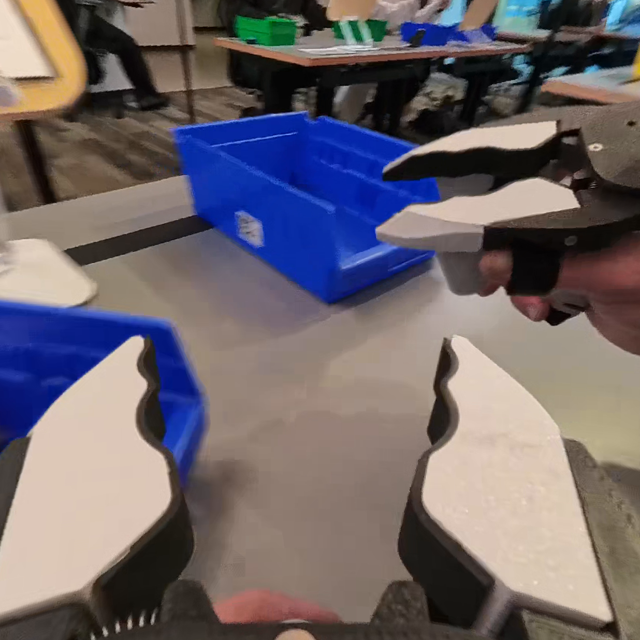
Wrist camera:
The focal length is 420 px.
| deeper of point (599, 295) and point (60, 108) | point (60, 108) |
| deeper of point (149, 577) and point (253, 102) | point (253, 102) |
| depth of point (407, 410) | 31.8 cm |
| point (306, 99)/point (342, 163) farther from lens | point (306, 99) |
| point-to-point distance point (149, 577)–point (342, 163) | 59.7 cm |
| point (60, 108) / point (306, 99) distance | 441.4 cm |
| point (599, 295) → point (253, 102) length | 503.1 cm |
